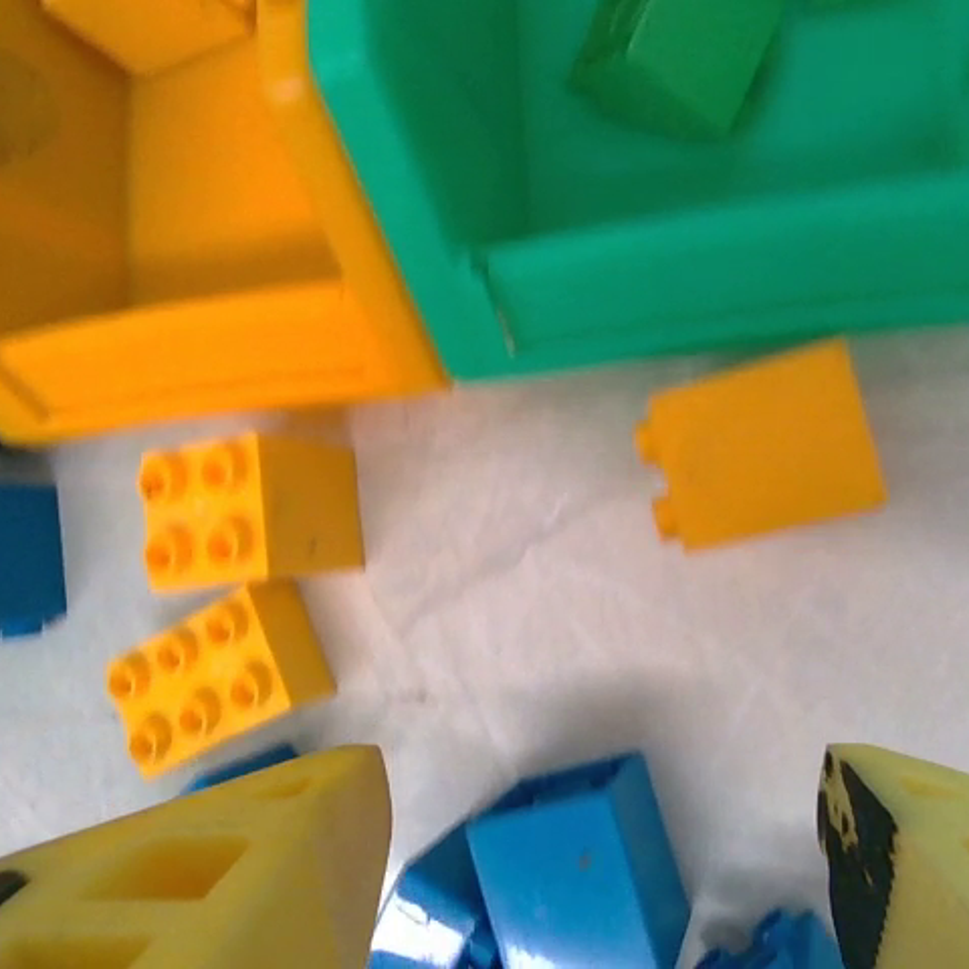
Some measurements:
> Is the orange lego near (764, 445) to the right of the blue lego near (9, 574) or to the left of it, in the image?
Right
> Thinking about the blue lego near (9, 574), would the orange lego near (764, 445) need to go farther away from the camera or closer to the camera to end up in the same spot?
Farther
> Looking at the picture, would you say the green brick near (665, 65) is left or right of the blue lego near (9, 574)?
Right
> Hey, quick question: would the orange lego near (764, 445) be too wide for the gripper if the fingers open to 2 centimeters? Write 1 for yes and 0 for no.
1
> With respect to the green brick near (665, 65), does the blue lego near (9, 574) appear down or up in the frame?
Down
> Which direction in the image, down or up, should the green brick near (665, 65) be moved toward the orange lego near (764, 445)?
Down
